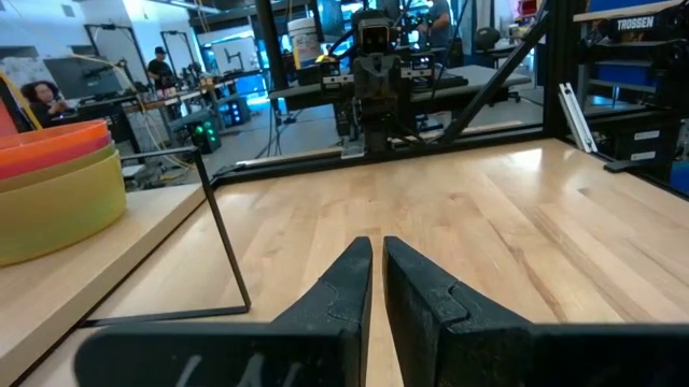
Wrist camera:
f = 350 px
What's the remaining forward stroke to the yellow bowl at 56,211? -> 10.2 cm.
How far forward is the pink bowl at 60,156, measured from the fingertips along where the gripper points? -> 11.1 cm.
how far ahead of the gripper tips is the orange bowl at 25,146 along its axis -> 9.9 cm.
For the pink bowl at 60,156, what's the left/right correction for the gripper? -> Left: 18.7 cm.
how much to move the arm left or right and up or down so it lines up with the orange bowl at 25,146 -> Left: 19.5 cm, up: 1.5 cm.
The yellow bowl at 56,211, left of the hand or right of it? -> Left.
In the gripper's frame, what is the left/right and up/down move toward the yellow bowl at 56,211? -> Left: 19.2 cm, down: 2.6 cm.
